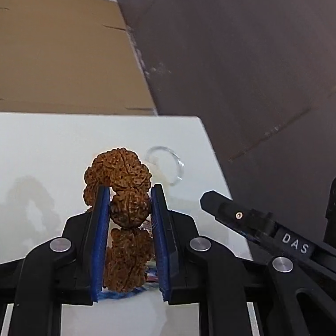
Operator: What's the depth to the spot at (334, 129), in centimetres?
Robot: Close to 57.0 centimetres.
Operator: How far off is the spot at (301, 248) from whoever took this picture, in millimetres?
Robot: Somewhere near 170 millimetres.
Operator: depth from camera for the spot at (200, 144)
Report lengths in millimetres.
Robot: It's about 398 millimetres away.
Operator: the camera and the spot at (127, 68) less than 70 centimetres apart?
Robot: No
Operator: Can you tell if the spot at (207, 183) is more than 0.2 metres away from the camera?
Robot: Yes
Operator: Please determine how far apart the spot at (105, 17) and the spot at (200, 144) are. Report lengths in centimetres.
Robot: It comes to 103.3 centimetres.
